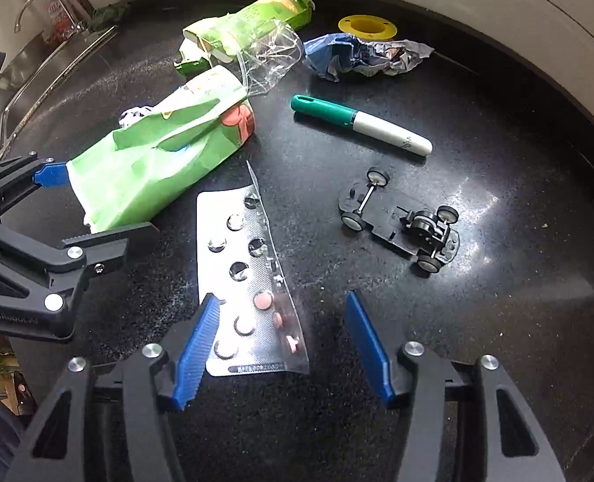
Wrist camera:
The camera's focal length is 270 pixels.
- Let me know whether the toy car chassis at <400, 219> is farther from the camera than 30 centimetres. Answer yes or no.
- no
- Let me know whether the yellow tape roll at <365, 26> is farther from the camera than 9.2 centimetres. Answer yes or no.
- yes
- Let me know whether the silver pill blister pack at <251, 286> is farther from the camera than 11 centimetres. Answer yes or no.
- yes
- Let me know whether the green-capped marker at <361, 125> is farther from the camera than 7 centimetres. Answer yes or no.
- yes
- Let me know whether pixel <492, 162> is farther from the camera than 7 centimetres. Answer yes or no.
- yes
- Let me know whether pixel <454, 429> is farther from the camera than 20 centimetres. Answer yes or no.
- no
